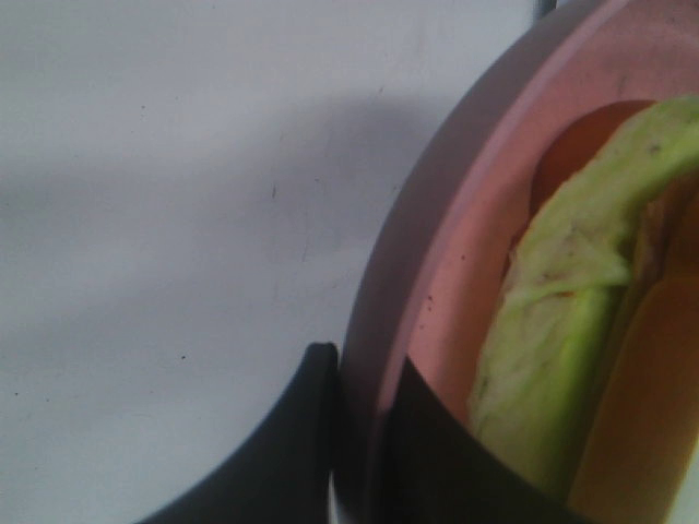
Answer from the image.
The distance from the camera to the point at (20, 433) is 25 cm.
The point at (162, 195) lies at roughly 25 cm from the camera.
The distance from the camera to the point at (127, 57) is 22 cm.
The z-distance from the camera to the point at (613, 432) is 11 cm.
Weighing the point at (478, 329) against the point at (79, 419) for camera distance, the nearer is the point at (478, 329).
